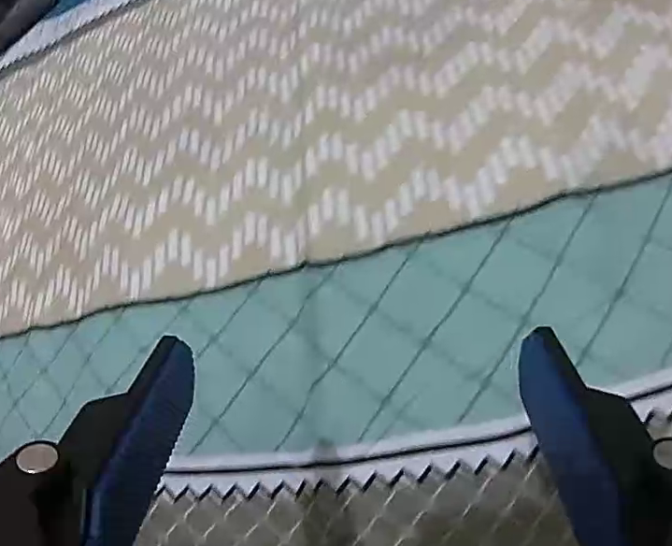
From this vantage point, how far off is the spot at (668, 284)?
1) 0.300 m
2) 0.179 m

2)

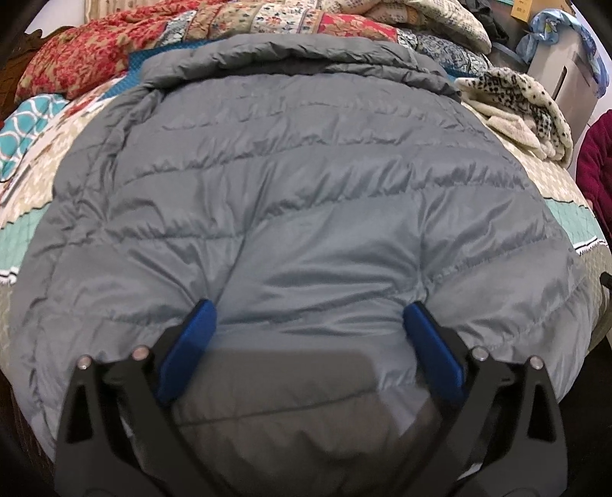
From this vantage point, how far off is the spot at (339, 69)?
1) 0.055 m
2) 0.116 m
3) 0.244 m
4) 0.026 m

3)

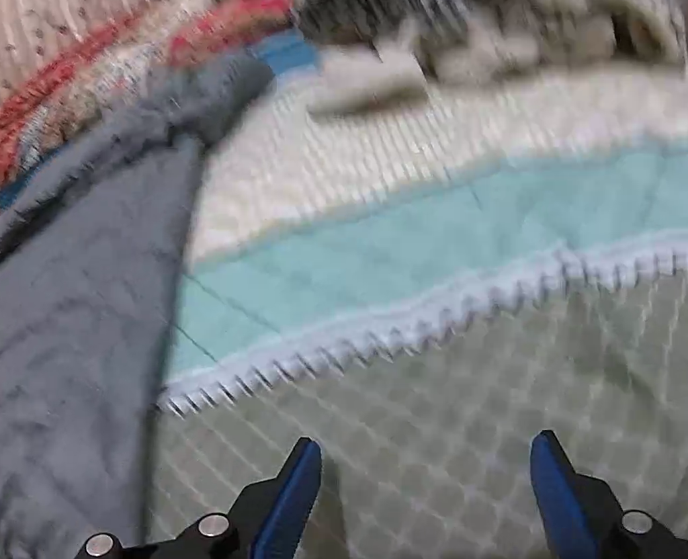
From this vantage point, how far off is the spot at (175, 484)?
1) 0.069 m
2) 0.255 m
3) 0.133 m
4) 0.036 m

3)

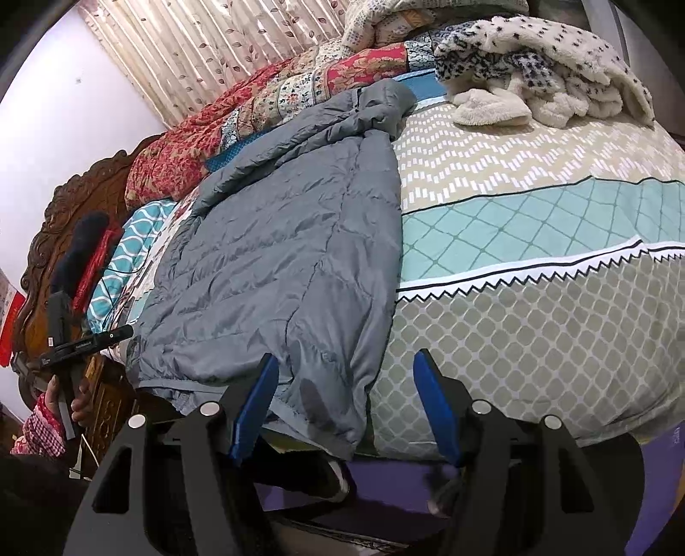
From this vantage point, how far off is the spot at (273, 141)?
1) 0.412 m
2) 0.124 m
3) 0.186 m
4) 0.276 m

1)

